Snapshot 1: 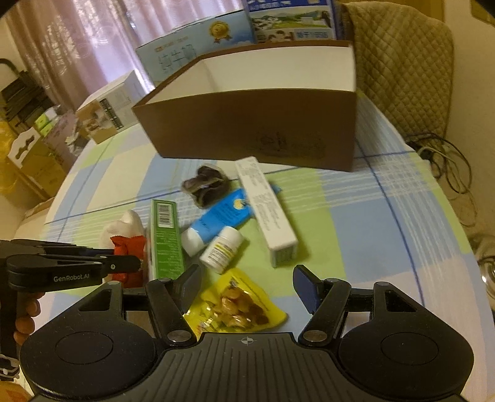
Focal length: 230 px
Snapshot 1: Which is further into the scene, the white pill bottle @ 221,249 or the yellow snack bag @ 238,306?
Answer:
the white pill bottle
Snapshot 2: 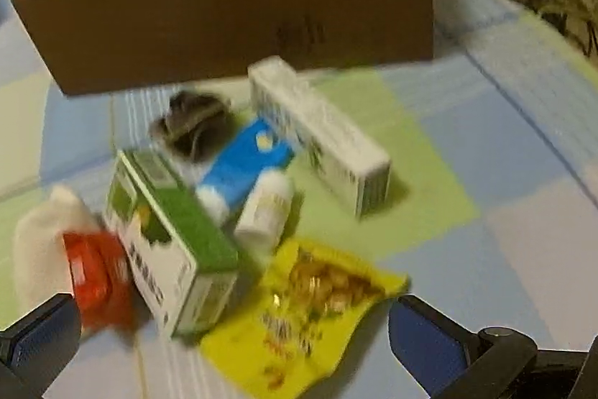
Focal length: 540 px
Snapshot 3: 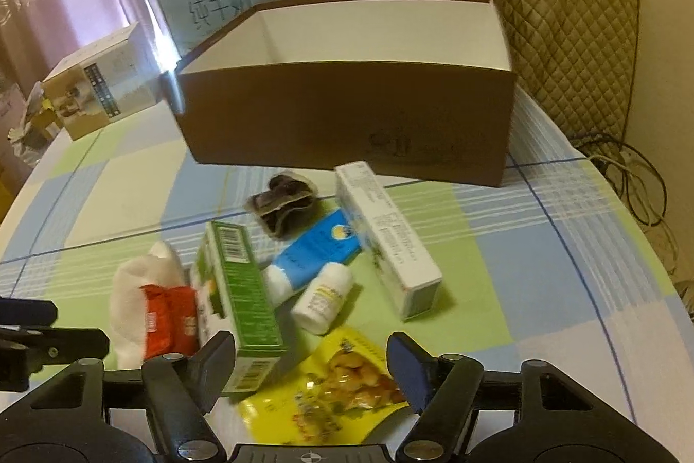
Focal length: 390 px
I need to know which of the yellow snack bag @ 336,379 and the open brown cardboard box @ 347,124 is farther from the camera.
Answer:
the open brown cardboard box
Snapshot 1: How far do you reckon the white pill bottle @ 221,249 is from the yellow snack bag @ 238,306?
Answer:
about 63 millimetres
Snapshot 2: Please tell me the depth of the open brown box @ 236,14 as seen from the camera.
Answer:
about 406 millimetres
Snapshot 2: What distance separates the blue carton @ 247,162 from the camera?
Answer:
about 379 millimetres
